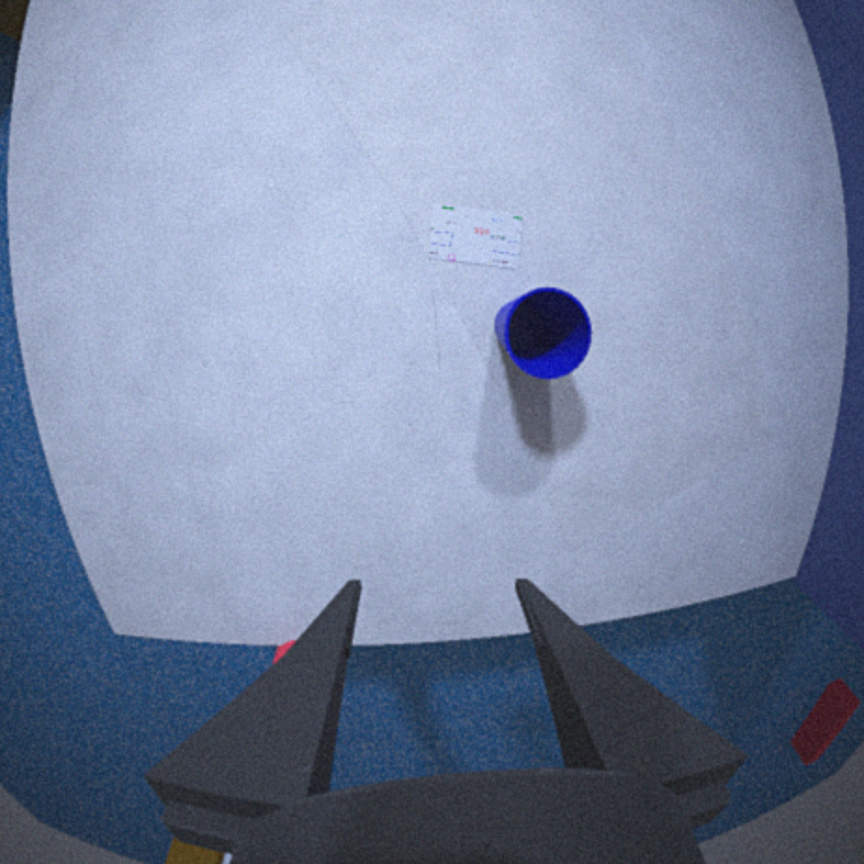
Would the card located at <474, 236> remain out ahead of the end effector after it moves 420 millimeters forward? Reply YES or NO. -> NO
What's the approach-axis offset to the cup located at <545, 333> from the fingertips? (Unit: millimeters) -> About 295 millimeters
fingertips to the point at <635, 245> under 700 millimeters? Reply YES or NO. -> YES
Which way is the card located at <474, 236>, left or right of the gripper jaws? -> Right
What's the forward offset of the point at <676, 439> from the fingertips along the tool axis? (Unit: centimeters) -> About 31.5 centimeters
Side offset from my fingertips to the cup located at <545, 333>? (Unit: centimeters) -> Right by 11.9 centimeters
